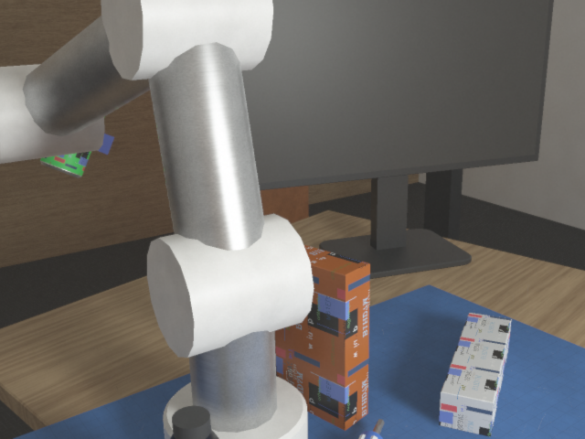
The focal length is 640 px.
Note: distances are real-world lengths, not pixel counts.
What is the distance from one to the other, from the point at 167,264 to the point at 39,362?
34.6 centimetres

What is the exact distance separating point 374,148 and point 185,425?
64.5cm

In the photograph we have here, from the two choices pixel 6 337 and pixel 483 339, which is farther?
pixel 6 337

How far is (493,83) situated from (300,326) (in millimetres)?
620

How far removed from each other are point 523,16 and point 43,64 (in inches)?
29.78

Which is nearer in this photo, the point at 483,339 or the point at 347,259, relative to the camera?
the point at 347,259

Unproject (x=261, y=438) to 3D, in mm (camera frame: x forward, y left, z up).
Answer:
(575, 28, -197)

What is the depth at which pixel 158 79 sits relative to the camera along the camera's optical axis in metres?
0.530

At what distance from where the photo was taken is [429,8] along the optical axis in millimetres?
992

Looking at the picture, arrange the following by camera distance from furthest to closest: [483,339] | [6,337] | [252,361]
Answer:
[6,337] → [483,339] → [252,361]

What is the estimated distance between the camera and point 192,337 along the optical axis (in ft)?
1.708

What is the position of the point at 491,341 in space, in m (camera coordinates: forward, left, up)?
(0.729, -0.222, -0.137)

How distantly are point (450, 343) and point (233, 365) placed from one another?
0.348 metres

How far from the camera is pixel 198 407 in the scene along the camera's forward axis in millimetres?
510

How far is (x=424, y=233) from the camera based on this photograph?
46.27 inches

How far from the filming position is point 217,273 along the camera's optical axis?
524mm

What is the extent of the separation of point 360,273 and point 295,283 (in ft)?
0.255

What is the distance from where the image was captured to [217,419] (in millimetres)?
581

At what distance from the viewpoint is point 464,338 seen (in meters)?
0.736

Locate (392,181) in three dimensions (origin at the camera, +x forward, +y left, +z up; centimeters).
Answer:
(107.1, -16.5, 6.3)

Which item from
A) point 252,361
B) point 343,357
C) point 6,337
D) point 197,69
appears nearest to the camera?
point 197,69

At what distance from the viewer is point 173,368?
2.505 feet
